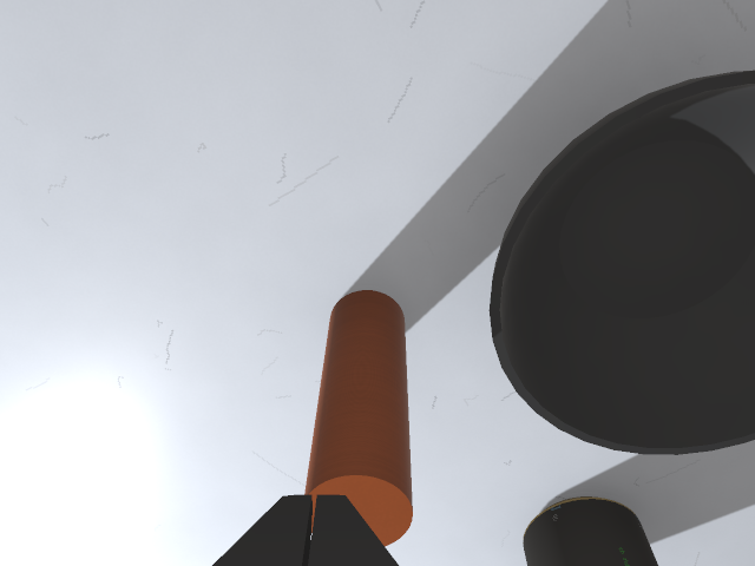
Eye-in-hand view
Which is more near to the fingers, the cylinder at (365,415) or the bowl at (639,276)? the cylinder
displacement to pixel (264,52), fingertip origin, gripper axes left by 0.7 in; up by 2.6 in; forward by 4.3 in
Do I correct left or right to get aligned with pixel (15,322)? left
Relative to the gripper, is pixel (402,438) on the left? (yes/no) no
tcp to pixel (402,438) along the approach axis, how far 1.6 in
